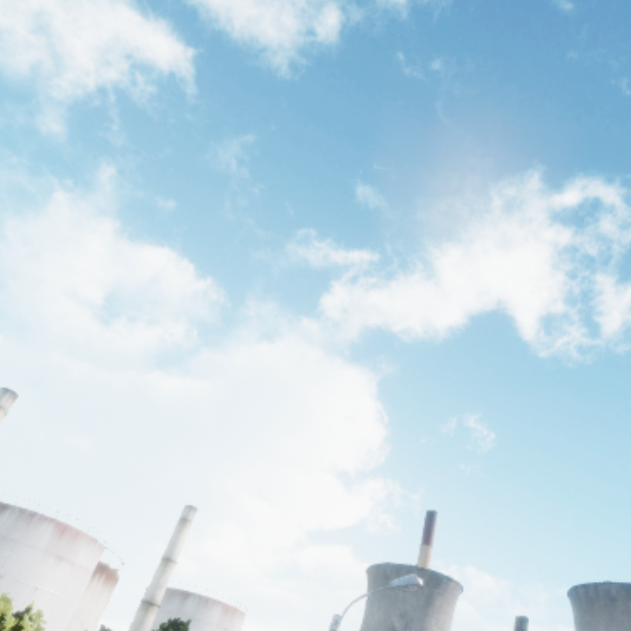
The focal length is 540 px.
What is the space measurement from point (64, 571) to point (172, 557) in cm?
1331

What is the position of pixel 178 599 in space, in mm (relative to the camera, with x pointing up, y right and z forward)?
(-35380, -16292, 62257)

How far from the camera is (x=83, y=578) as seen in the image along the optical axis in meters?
50.4

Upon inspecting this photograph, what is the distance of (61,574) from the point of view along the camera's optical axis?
4801 cm

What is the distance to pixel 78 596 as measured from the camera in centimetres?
5007

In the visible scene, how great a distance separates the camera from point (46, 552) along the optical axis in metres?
47.7

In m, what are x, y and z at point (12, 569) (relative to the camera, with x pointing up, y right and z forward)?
(-22.43, -25.38, 45.79)

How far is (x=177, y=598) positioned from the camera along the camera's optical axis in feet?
205

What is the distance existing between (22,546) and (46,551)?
1885mm

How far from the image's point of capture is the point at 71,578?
48.9 metres

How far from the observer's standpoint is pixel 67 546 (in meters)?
49.1

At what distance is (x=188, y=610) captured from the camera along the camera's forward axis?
61486mm

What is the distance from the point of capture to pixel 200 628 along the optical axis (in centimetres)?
6059

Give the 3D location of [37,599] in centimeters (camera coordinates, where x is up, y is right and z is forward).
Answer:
(-2538, -2370, 4590)
